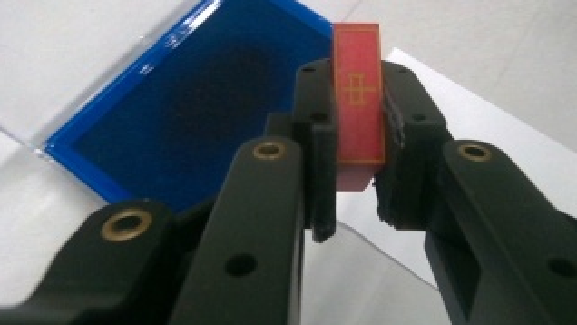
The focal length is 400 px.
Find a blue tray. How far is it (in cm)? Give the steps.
Pixel: (151, 140)
Edge pixels: (99, 195), (305, 8)
Size in pixels = √((305 - 99)² + (195 - 8)²) = 278 px
Actual size ≈ 13.1 cm
Distance = focal length · actual size / size in pixels = 400 · 13.1 / 278 = 18.8 cm
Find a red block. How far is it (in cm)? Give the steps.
Pixel: (356, 35)
Edge pixels: (356, 23), (362, 188)
Size in pixels = √((362 - 356)² + (188 - 23)²) = 165 px
Actual size ≈ 4.5 cm
Distance = focal length · actual size / size in pixels = 400 · 4.5 / 165 = 10.9 cm
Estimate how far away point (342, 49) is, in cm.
10.6
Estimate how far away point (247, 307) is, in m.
0.047
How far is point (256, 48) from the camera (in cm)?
19.7
